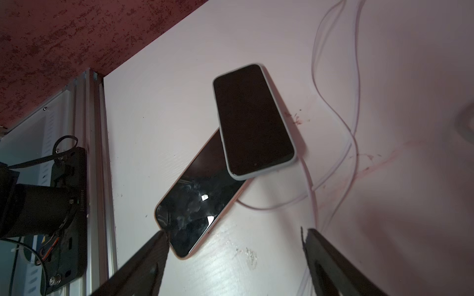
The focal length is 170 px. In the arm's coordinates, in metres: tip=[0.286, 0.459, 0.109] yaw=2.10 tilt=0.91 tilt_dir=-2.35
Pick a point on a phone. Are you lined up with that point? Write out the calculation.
Phone: at (257, 141)
Spot straight below the gripper: (262, 231)
Gap right in the image ≈ 0.005 m (as if seen from straight overhead; perspective puts the point's pixel left of the landing spot)
Gap up in the image ≈ 0.086 m
Image right, in the arm's axes = (cos(yaw), sin(yaw)) = (cos(2.10), sin(2.10)) = (-0.505, 0.863)
Image up, in the arm's axes = (-sin(yaw), cos(yaw)) = (-0.863, -0.505)
Move = gap right * image right + gap up * image up = 0.005 * (-0.505, 0.863) + 0.086 * (-0.863, -0.505) = (-0.077, -0.039) m
New position = tip + move = (0.286, 0.459) + (-0.077, -0.039) = (0.209, 0.420) m
Distance to move = sqrt((-0.077)^2 + (-0.039)^2) = 0.086 m
Lined up (within 0.02 m)? 0.086 >= 0.02, so no
